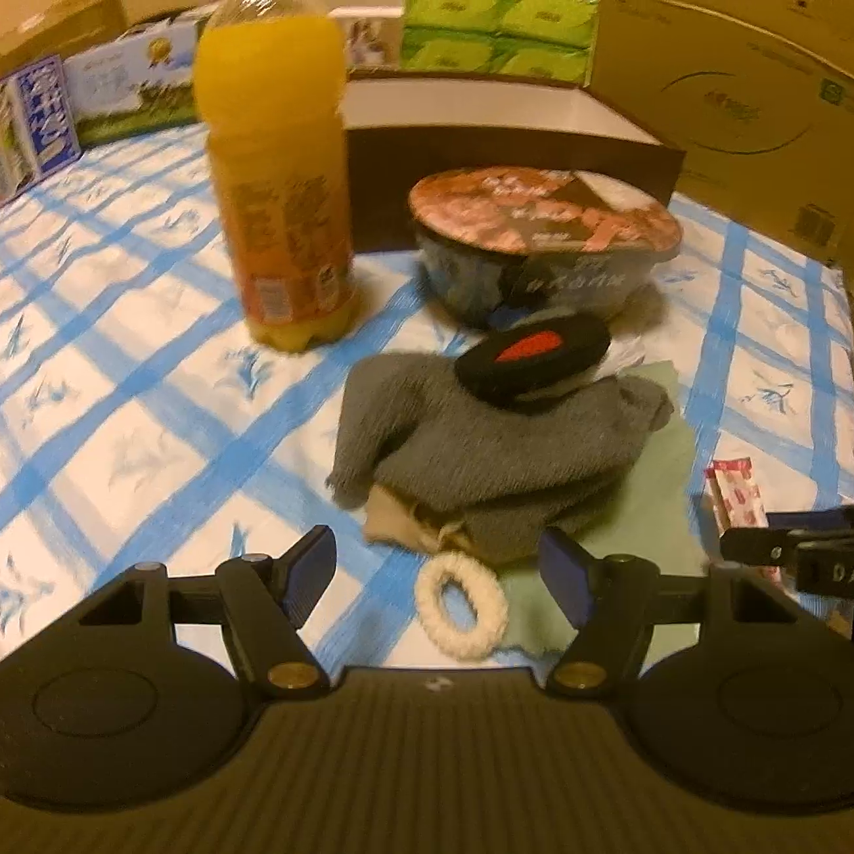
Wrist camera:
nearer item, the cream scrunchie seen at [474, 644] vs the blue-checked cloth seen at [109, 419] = The cream scrunchie
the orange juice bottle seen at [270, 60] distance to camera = 19 centimeters
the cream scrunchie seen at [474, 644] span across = 4 centimeters
